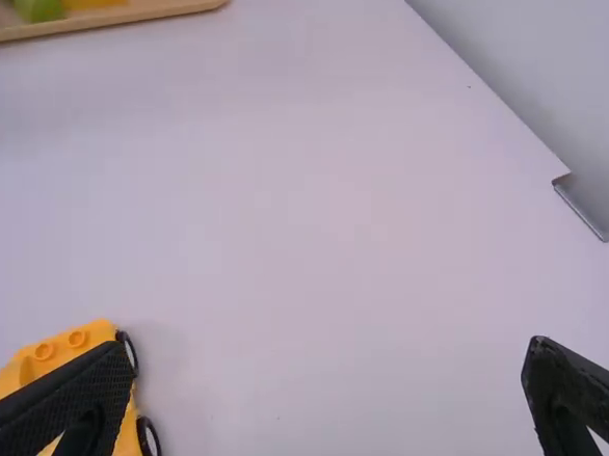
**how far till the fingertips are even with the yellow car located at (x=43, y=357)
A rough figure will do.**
Approximately 3 inches.

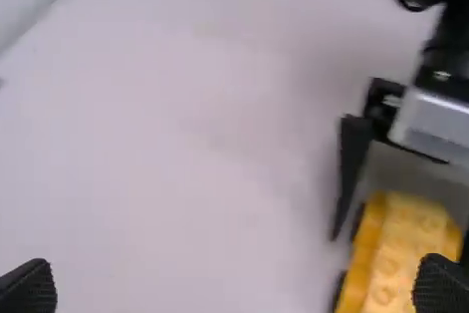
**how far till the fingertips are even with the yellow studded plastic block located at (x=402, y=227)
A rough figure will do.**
Approximately 4 inches.

